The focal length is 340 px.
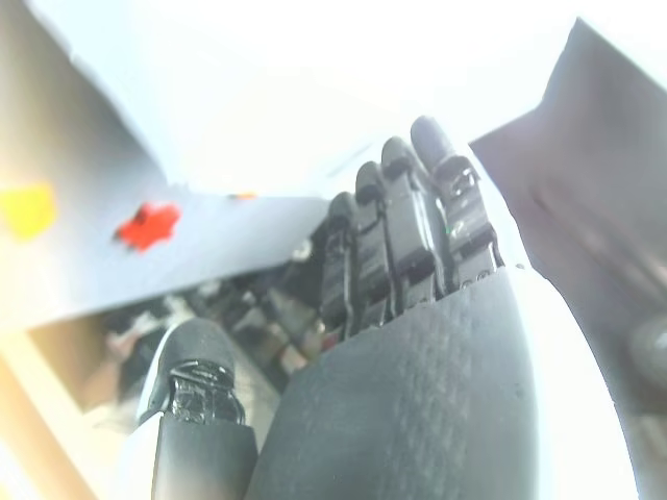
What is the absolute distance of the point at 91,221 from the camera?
0.322 metres

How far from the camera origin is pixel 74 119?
0.781ft

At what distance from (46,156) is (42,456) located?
47.7 cm

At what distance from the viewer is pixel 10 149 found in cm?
22.2

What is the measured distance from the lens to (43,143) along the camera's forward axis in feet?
0.769

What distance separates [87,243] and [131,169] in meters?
0.097

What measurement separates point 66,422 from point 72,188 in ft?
1.497

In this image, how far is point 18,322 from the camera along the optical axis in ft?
1.153

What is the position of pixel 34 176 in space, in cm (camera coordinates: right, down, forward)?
(-23.9, -6.7, 24.9)

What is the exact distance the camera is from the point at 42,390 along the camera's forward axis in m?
0.530

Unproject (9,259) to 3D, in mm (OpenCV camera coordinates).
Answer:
(-298, -5, 287)

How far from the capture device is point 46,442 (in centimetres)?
48.9

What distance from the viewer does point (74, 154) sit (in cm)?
25.9

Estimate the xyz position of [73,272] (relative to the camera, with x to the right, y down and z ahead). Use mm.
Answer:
(-297, 7, 356)

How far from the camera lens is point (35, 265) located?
1.028ft
